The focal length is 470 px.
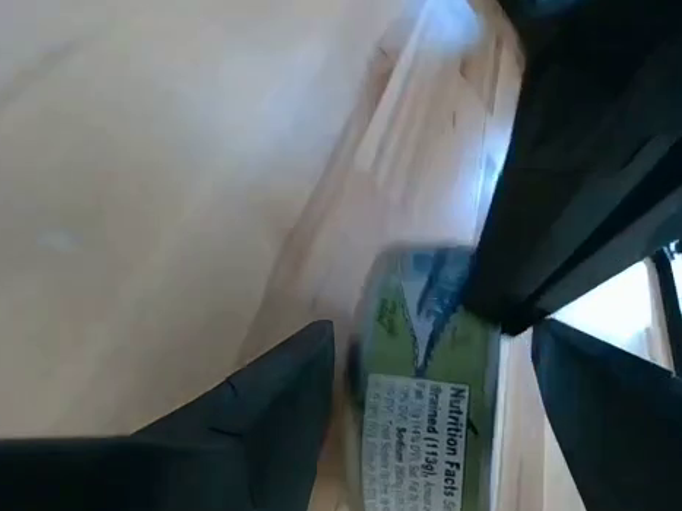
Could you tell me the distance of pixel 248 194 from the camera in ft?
0.516

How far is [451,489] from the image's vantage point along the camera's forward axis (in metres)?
0.092

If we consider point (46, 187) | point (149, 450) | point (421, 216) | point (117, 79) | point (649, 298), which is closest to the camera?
point (149, 450)

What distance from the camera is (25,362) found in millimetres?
104

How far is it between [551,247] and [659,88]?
0.036 meters

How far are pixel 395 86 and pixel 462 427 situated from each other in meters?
0.196

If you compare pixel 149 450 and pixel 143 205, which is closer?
pixel 149 450

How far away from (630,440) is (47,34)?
15.6cm

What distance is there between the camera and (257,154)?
0.165 metres

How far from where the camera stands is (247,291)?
14.6 cm

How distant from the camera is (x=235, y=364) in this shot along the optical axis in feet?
0.445

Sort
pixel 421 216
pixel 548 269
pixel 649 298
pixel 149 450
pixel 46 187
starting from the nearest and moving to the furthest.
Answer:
pixel 149 450 < pixel 548 269 < pixel 46 187 < pixel 421 216 < pixel 649 298

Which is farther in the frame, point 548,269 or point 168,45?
point 168,45

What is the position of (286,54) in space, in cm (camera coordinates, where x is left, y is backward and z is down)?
(2.1, -19.3, -8.0)

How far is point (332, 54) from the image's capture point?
0.215 m

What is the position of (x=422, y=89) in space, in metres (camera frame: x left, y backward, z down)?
(-0.047, -0.269, -0.095)

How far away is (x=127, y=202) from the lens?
129 millimetres

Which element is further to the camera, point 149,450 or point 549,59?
point 549,59

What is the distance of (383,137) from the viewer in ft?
0.731

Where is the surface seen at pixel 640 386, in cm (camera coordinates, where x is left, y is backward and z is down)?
(-4.6, -6.7, 2.0)

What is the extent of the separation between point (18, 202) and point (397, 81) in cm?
18.9

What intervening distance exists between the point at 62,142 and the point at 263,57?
0.085 m

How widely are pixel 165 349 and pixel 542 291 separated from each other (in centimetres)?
9.1
